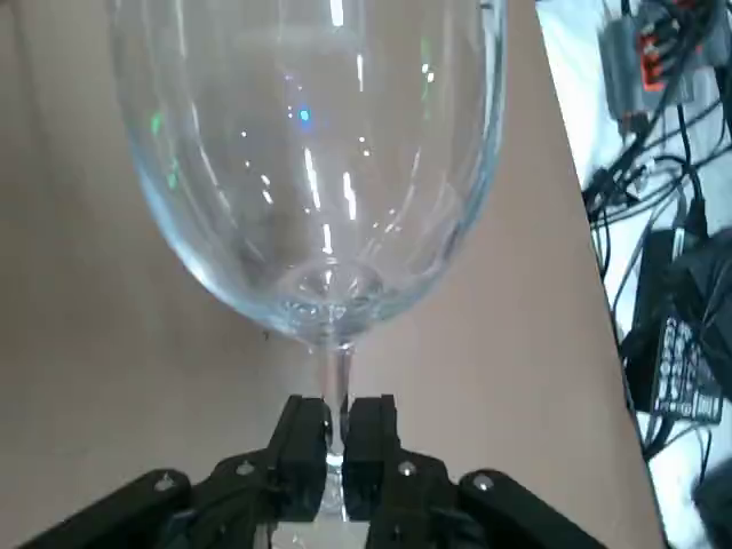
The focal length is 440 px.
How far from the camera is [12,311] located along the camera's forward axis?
1.075 ft

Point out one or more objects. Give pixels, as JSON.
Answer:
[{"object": "goblet", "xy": [316, 173]}]

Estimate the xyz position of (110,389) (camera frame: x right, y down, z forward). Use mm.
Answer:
(-200, 85, 339)

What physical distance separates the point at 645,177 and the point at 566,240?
0.112 m

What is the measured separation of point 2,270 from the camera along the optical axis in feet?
1.074

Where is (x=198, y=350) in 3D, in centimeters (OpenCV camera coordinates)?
(-13.6, 5.7, 35.2)

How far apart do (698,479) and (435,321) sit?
316 mm

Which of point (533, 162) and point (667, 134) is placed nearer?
point (533, 162)

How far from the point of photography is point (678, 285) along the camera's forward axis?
0.440 m

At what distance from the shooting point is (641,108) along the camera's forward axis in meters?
0.439

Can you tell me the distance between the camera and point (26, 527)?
12.81 inches

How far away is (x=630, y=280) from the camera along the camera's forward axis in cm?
43.2

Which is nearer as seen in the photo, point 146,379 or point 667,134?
point 146,379

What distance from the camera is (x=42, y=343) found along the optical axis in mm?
331

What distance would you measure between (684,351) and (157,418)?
1.614 feet

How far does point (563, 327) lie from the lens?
41.5cm

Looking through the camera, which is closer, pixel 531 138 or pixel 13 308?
pixel 13 308

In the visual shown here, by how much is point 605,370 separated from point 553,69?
0.971 ft
